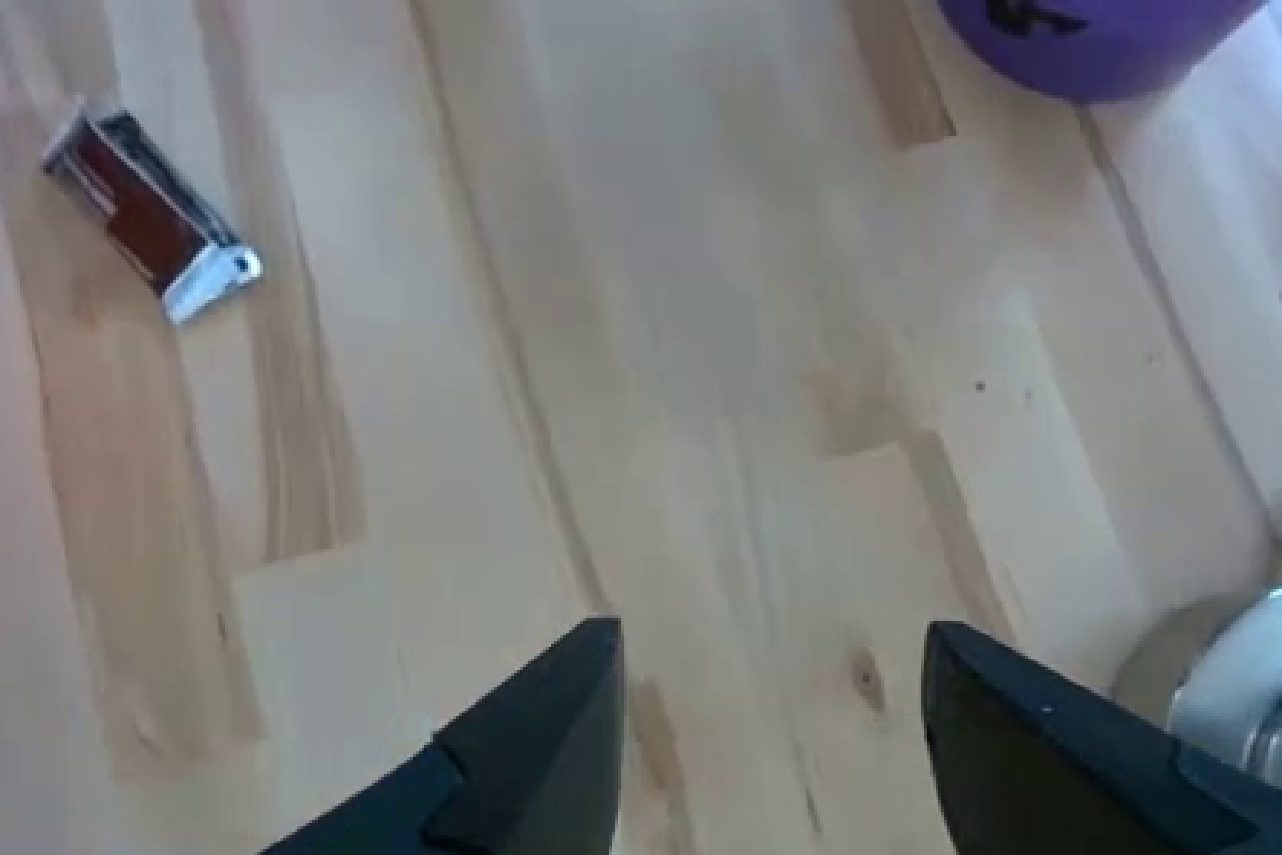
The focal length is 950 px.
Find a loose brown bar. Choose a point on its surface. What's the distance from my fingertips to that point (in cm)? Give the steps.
Where the fingertips would meet: at (799, 677), depth ≈ 10.9 cm
Loose brown bar: at (151, 215), depth ≈ 28.4 cm
Ahead = object depth − fingertip depth = 28.4 − 10.9 = 17.5 cm
Right of the fingertips ≈ -17.9 cm
Down from the fingertips ≈ -11.0 cm
Straight-line distance = √(ahead² + right² + down²) = √(17.5² + (-17.9)² + (-11.0)²) = 27.3 cm
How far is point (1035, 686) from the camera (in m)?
0.087
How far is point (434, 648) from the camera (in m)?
0.276
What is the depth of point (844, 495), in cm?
29.4
